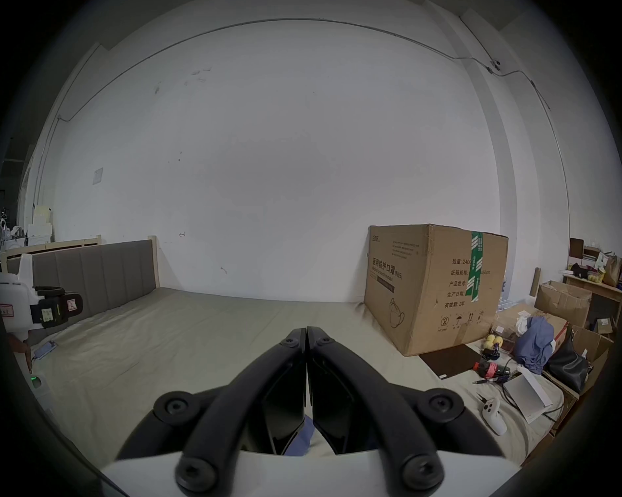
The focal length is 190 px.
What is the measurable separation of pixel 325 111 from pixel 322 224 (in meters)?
0.791

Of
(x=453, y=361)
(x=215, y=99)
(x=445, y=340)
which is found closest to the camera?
(x=453, y=361)

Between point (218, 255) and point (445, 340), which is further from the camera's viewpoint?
point (218, 255)

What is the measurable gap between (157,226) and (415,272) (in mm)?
1629

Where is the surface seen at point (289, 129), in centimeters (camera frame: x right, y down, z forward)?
(-14.3, -78.8, 106.8)

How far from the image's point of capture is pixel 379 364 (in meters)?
0.552

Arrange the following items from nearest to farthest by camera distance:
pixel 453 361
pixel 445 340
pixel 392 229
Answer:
pixel 453 361 < pixel 445 340 < pixel 392 229

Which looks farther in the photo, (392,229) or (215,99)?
(215,99)

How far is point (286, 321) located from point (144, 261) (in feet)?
3.511

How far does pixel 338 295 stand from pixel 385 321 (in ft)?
1.368

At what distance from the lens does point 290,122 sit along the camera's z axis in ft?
3.488

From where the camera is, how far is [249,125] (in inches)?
41.43

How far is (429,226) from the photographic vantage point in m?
0.541

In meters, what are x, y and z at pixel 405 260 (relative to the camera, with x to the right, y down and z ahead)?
(0.382, 0.048, 0.692)

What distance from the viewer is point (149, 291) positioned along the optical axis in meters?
0.992

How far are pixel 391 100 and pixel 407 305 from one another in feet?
4.706

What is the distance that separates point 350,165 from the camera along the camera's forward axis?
1108 millimetres

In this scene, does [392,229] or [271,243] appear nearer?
[392,229]

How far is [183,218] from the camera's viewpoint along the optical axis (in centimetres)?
109.9

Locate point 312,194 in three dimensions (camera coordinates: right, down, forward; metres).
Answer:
(0.007, -0.335, 1.120)

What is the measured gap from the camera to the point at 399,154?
1.105 metres

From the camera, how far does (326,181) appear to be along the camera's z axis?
3.658ft

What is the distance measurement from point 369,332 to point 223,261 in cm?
96.4
